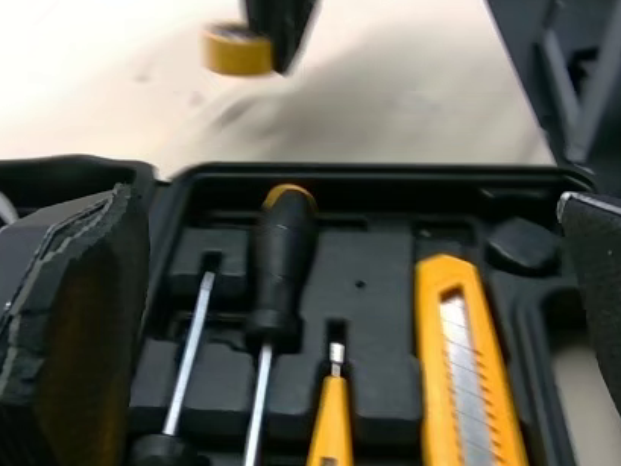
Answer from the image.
What depth does the camera see pixel 398,116 at?
(A) 81 mm (B) 166 mm (C) 340 mm (D) 696 mm
-> C
Estimate the true distance between pixel 201,179 and pixel 398,116.
(A) 133 mm (B) 49 mm (C) 81 mm
-> A
Give the 3D distance separating pixel 275,369 and pixel 412,418.
(A) 195 mm (B) 48 mm (C) 97 mm
-> B
